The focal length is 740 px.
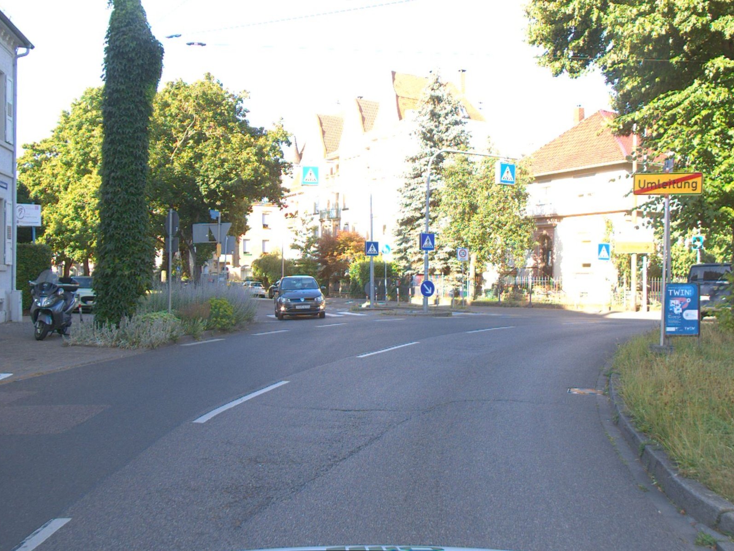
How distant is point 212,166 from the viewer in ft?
120

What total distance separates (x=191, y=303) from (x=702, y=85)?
12251mm

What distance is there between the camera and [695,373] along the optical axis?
912 centimetres

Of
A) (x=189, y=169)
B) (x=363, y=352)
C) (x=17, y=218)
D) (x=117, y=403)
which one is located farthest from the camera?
(x=189, y=169)

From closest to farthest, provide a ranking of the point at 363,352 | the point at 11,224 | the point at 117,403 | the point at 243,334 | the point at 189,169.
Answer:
the point at 117,403, the point at 363,352, the point at 243,334, the point at 11,224, the point at 189,169

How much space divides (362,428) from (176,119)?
34.5 meters

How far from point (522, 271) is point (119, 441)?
135 ft

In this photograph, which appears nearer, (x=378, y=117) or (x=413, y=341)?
(x=413, y=341)

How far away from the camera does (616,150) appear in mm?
39596

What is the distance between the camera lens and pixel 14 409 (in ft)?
25.8

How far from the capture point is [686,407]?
6.67 meters

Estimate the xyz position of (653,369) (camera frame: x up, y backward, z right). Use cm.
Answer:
(-110, -921, 351)

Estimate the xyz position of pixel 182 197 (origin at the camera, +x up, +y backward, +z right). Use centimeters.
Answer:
(379, -3766, -943)

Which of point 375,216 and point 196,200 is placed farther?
point 375,216

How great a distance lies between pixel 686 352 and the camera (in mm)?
10053

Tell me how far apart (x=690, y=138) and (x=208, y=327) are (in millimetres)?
11688

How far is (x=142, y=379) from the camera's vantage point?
10.1 metres

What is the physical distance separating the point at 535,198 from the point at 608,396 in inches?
1446

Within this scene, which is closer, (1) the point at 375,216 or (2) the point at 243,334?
(2) the point at 243,334

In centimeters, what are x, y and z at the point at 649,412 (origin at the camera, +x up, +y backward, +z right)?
(-123, -705, 266)

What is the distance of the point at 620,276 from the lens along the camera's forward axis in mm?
36645

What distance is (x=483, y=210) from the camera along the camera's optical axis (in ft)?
129

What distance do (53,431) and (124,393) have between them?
2.04 metres
